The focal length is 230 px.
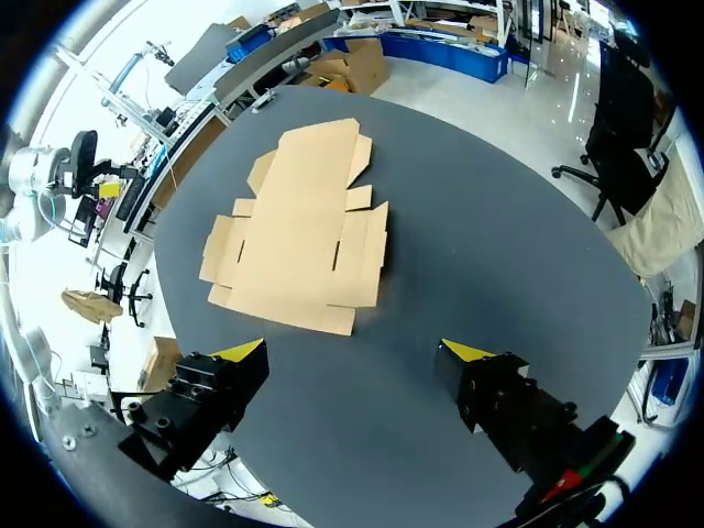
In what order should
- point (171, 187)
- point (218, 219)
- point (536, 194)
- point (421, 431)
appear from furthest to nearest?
point (171, 187) → point (218, 219) → point (536, 194) → point (421, 431)

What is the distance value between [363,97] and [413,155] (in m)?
0.23

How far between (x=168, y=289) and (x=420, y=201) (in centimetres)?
60.7

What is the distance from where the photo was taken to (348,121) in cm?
41.1

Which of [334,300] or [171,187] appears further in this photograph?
[171,187]

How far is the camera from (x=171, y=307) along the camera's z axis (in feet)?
1.41

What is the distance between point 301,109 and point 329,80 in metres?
1.32

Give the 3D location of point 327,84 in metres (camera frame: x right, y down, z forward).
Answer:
(-0.206, -1.355, 1.347)

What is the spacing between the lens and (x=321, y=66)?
4.300 ft

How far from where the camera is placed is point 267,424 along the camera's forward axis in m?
0.28

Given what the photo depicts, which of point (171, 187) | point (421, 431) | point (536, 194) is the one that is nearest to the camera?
point (421, 431)

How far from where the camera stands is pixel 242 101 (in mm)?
1826

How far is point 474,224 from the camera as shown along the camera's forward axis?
0.908 ft

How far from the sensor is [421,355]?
25.2cm

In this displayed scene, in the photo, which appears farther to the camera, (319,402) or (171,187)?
(171,187)

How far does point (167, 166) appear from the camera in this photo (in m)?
0.94

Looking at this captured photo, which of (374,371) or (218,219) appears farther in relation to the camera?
(218,219)

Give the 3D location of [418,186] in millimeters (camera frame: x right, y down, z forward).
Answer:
(94, -115, 319)

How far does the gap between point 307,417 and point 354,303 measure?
179 mm

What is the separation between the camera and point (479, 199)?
11.18 inches

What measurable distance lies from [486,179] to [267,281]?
1.223ft

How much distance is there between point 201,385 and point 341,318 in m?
0.24

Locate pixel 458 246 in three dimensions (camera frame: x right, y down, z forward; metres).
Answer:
(0.133, -0.022, 0.276)
